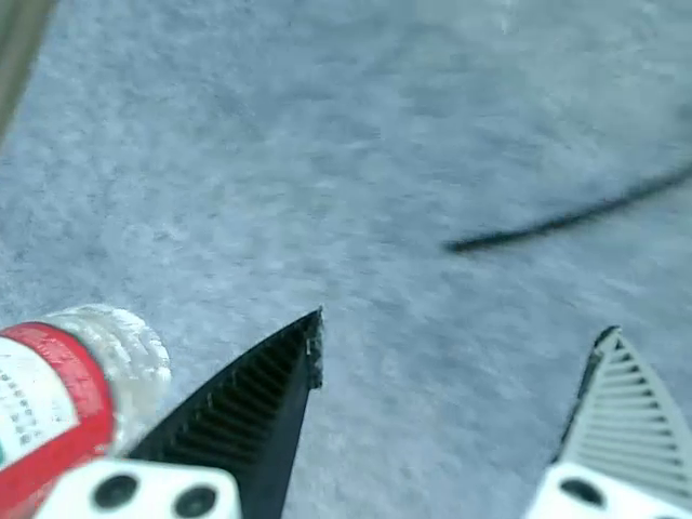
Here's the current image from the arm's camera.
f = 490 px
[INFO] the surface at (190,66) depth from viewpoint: 20.4 centimetres
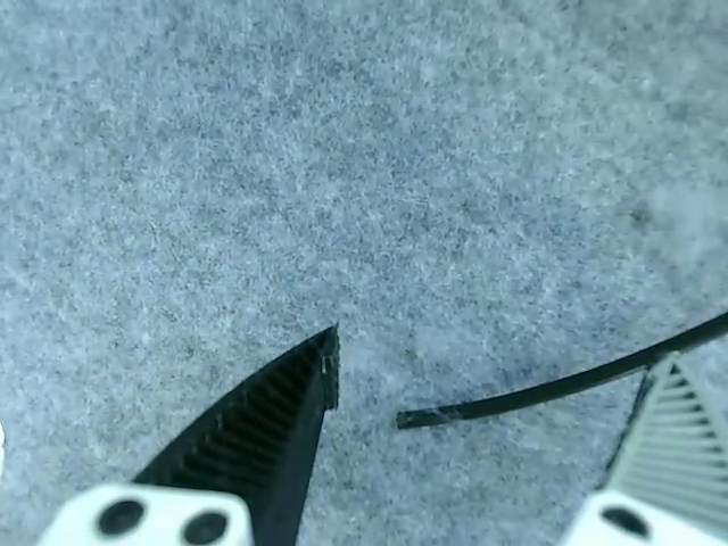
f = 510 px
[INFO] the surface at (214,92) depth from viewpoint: 15.8 centimetres
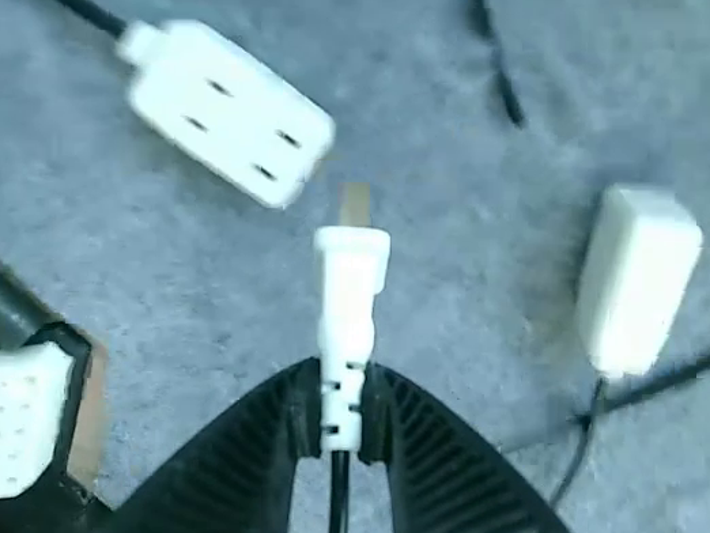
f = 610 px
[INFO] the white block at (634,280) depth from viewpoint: 16.7 centimetres
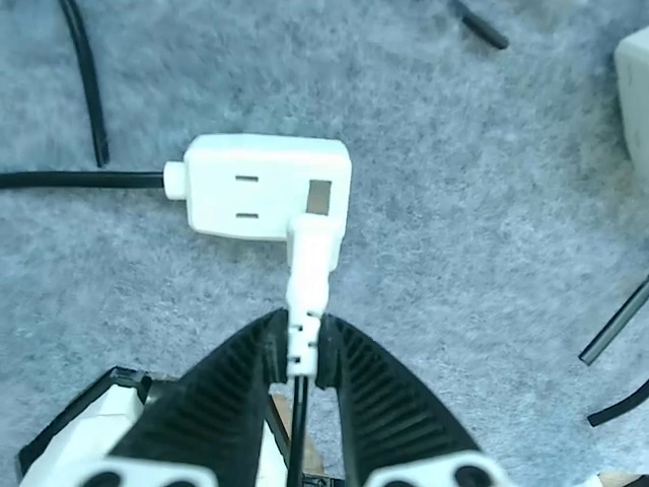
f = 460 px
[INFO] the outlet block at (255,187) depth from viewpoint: 13.5 centimetres
